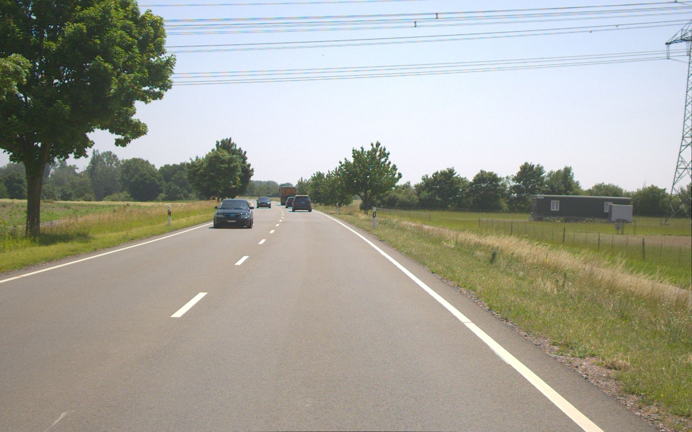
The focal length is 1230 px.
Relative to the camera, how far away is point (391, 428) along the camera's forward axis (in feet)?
26.9

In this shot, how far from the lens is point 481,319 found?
1528 cm

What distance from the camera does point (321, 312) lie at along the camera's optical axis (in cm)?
1609

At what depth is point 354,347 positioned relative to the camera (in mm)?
12388

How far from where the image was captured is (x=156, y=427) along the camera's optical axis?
26.5ft

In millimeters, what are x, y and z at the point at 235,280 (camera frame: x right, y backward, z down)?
(-1884, -21435, 1191)

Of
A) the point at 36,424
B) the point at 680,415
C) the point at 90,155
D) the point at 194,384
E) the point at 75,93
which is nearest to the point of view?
the point at 36,424

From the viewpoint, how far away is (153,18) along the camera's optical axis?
4002cm

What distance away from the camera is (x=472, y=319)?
15.3m

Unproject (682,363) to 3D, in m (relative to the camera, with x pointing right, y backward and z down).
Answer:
(3.30, -12.01, 1.47)

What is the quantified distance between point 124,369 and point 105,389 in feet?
3.31

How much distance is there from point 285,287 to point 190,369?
9073mm

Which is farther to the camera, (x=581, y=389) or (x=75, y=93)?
(x=75, y=93)

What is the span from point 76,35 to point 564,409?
103 feet

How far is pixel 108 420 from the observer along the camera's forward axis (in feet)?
27.0

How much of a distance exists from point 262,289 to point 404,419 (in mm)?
11372

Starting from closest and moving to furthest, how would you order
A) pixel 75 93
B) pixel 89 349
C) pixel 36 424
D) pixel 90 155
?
pixel 36 424
pixel 89 349
pixel 75 93
pixel 90 155

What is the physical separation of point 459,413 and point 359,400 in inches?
33.9

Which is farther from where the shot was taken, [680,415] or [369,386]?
[369,386]

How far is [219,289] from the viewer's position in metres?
19.5

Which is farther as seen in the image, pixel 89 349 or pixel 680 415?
pixel 89 349

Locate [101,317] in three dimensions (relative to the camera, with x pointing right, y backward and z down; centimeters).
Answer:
(-292, -1490, 127)

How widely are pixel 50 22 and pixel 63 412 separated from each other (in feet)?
101
